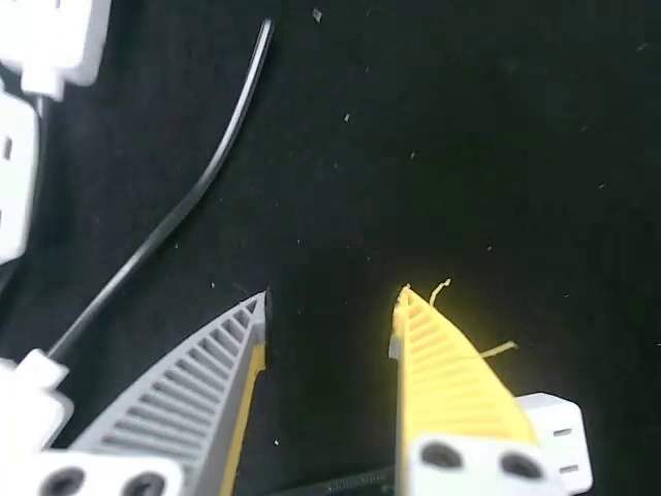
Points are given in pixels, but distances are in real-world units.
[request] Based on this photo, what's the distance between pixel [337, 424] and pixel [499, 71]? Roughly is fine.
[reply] 156mm
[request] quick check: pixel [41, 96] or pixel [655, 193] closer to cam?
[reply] pixel [41, 96]
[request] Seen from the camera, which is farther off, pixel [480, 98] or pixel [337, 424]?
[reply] pixel [480, 98]
